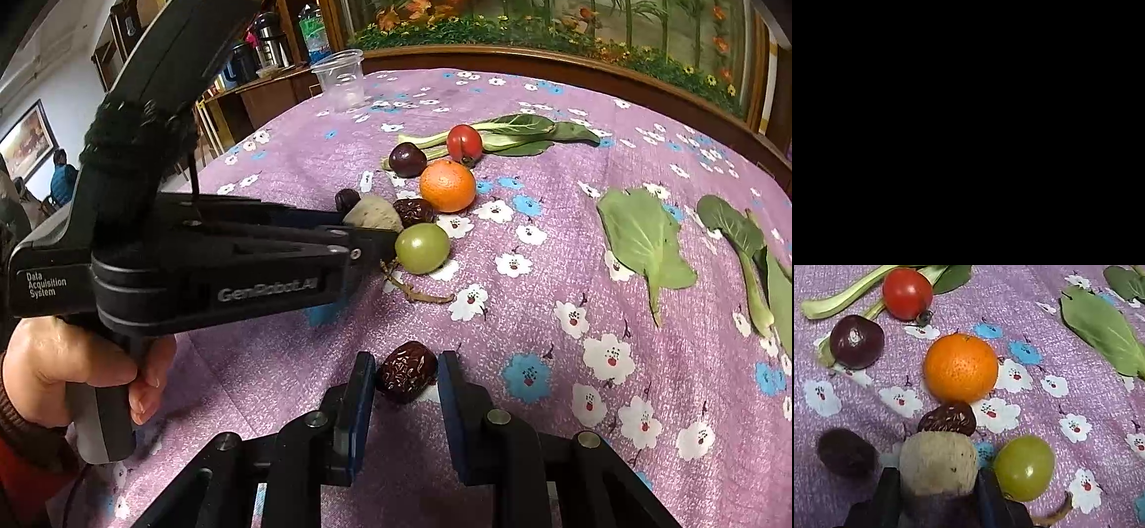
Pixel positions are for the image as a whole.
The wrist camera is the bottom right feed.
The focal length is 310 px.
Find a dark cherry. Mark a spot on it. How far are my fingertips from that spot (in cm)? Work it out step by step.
Where the fingertips would meet: pixel (936, 477), depth ≈ 13.1 cm
Dark cherry: pixel (855, 342), depth ≈ 15.3 cm
Forward = object depth − fingertip depth = 15.3 − 13.1 = 2.2 cm
Right of the fingertips ≈ -4.1 cm
Down from the fingertips ≈ -6.3 cm
Distance = √(forward² + right² + down²) = √(2.2² + (-4.1)² + (-6.3)²) = 7.8 cm
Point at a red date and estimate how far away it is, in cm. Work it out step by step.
Position in the image: (947, 417)
Edges: (923, 416), (976, 420)
Size in pixels = √((976 − 923)² + (420 − 416)²) = 53 px
Actual size ≈ 2.3 cm
Distance from the camera = focal length × actual size / size in pixels = 310 × 2.3 / 53 = 13.5 cm
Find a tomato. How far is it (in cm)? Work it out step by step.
Position in the image: (907, 293)
Edges: (887, 310), (924, 276)
Size in pixels = √((924 − 887)² + (310 − 276)²) = 50 px
Actual size ≈ 3.1 cm
Distance from the camera = focal length × actual size / size in pixels = 310 × 3.1 / 50 = 19.2 cm
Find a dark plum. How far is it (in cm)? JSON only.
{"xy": [845, 452], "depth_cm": 11.8}
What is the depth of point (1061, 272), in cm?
27.0
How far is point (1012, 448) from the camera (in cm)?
11.9
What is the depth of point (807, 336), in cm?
17.4
